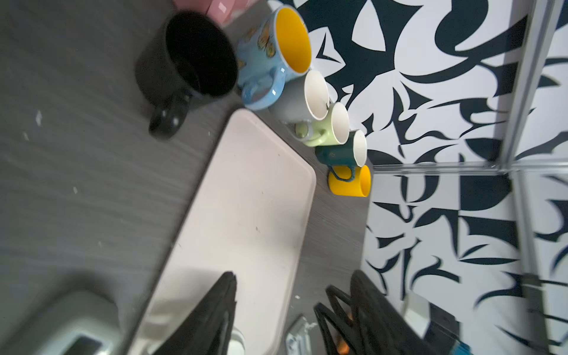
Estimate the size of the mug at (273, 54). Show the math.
Actual size: about 13.1 cm
Endpoints: (240, 86), (304, 25)
Size in pixels = sqrt((304 - 240)^2 + (86 - 25)^2) = 88 px
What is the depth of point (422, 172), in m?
0.836
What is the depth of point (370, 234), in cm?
85.9
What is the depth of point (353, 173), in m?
0.483
